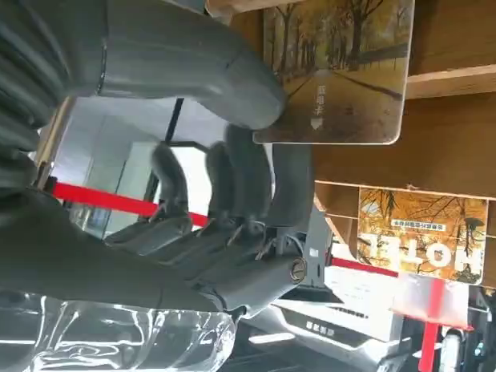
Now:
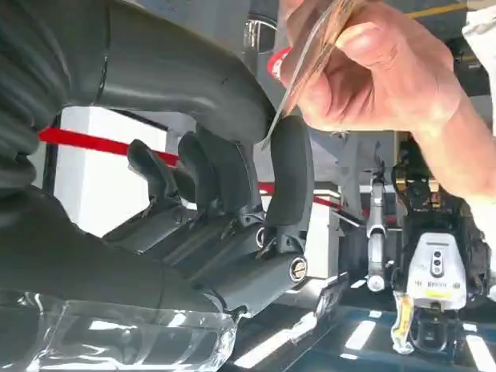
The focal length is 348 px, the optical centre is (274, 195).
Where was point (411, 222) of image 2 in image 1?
out of view
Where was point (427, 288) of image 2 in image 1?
out of view
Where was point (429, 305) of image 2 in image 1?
out of view
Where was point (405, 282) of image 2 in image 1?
out of view
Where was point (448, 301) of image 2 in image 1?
out of view
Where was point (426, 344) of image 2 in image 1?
out of view
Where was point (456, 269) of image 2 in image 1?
out of view
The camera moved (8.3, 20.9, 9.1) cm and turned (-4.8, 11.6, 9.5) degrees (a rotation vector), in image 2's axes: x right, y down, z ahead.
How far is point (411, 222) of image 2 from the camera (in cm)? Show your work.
Same point in image 1: out of view, so can't triangulate
Depth ≈ 183.4 cm
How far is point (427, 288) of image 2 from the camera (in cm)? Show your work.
Same point in image 1: out of view, so can't triangulate
Depth ≈ 164.2 cm
